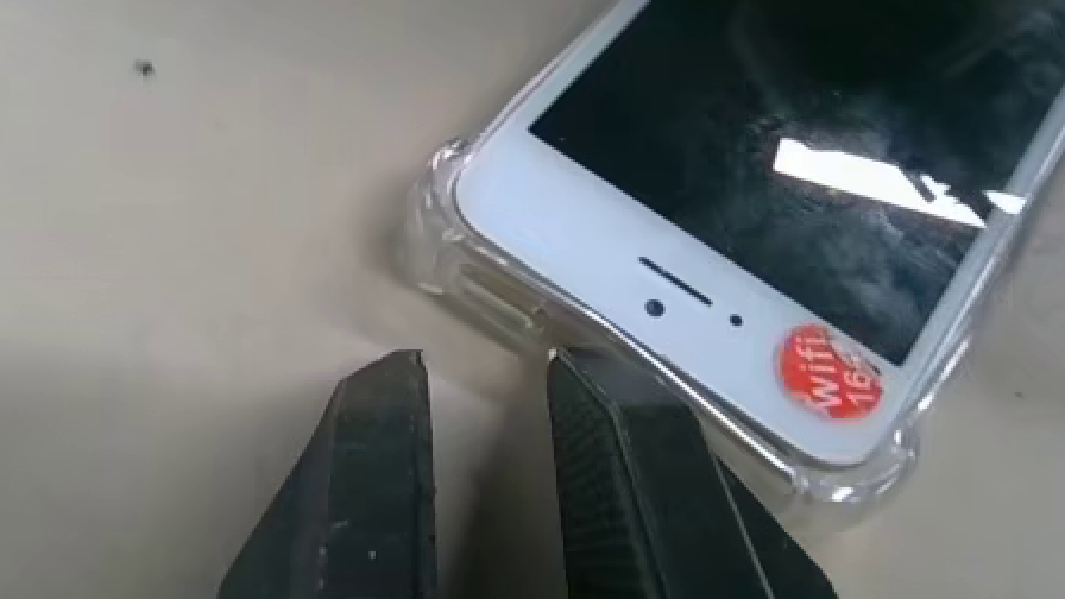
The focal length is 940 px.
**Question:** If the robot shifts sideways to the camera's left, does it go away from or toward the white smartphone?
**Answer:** Away from.

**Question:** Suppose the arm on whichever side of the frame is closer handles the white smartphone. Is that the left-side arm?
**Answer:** No.

